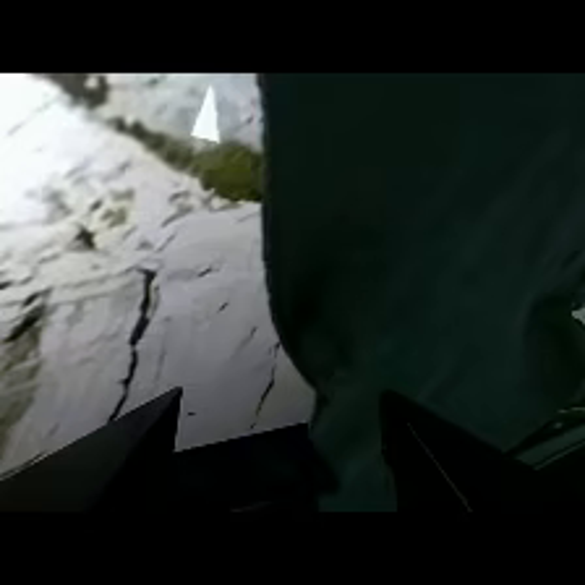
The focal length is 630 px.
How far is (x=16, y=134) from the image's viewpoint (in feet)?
0.42

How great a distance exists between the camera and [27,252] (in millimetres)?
143

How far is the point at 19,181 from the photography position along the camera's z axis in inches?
5.25

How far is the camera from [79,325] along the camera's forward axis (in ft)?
0.53

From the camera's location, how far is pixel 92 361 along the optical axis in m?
0.17

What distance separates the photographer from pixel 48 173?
5.36 inches

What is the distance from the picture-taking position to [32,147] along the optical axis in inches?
5.16

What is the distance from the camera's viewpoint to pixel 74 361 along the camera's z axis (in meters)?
0.17
